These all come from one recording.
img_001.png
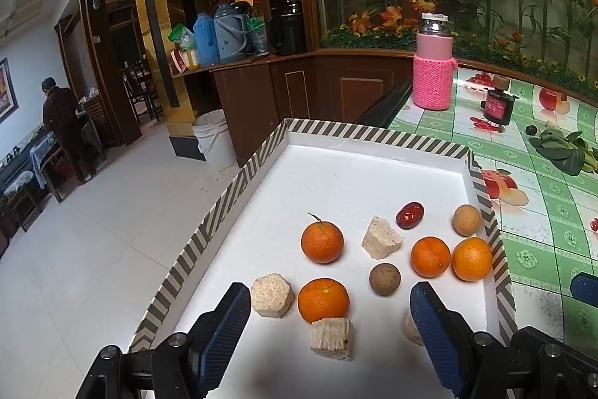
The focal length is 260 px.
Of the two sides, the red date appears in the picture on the right.
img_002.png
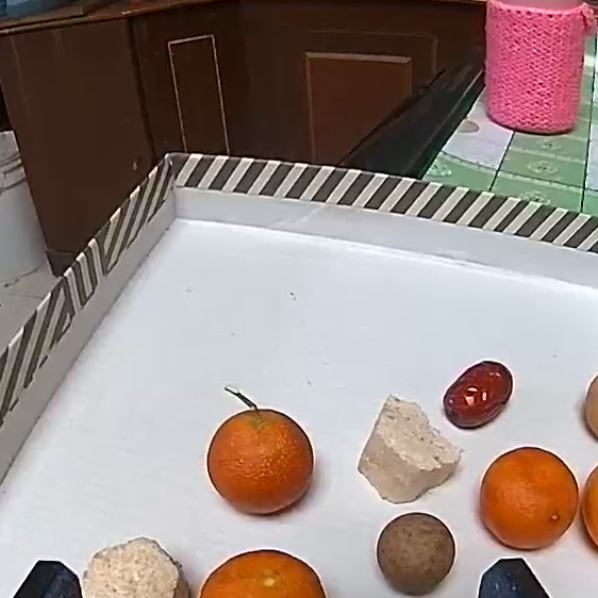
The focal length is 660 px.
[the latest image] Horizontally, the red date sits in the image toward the right.
